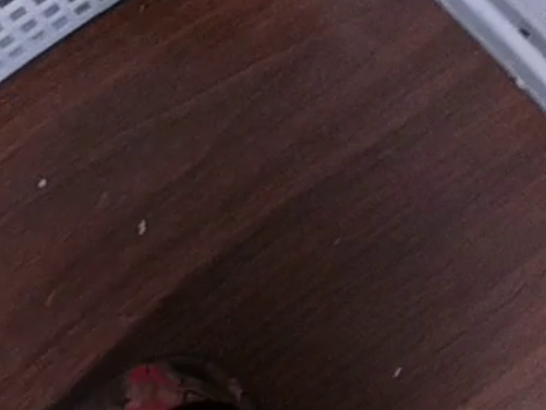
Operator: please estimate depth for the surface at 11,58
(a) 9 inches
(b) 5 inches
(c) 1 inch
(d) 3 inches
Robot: a
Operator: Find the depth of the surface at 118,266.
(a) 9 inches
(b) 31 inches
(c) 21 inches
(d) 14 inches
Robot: a
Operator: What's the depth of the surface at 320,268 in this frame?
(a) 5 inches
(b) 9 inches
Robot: b
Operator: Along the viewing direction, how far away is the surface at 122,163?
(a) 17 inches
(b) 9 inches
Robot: b
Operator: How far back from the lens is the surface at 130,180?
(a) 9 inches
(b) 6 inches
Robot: a
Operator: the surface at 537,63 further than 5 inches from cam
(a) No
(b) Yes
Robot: b
